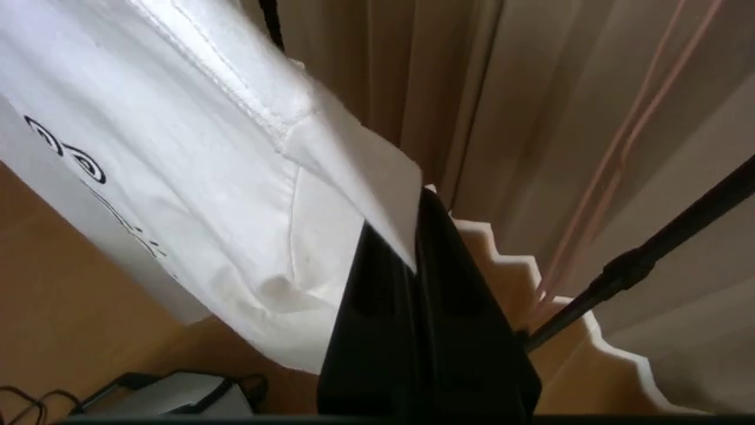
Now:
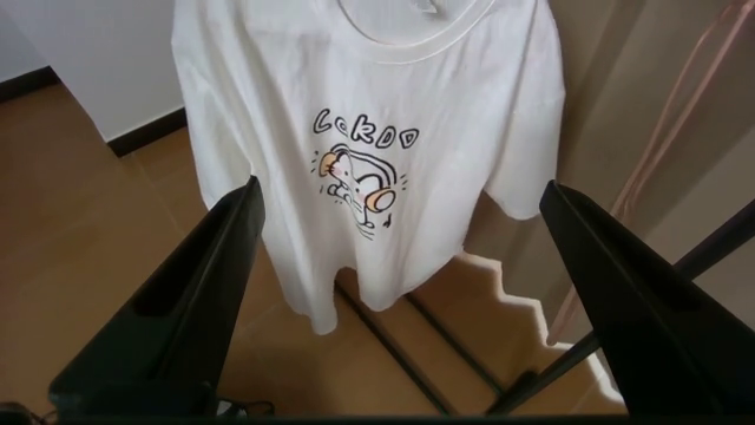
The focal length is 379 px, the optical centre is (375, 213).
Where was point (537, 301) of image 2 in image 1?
[531, 257]
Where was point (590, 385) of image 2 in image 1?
[583, 337]
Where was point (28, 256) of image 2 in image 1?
[9, 243]
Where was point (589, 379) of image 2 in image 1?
[583, 332]
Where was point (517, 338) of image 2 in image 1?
[511, 297]
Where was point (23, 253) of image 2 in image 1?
[2, 240]
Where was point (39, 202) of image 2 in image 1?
[14, 187]
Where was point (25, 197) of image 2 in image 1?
out of view
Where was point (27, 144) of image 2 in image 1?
out of view
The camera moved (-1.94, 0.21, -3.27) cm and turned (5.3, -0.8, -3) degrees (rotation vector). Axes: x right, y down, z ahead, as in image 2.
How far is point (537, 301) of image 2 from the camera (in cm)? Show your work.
Same point in image 1: (531, 257)
Lens distortion: small
Corrected for the turn = (531, 257) rotated by (-5.3, 0.8, 3) degrees = (536, 302)
Parallax in x = 536 - 537 = -1 px, too small to triangulate
Depth by eye ≈ 121.1 cm
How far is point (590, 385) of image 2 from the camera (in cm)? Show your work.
Same point in image 1: (583, 337)
Lens distortion: small
Corrected for the turn = (583, 337) rotated by (-5.3, 0.8, 3) degrees = (590, 390)
Parallax in y = 390 - 385 = 5 px, too small to triangulate
Depth by eye ≈ 108.3 cm
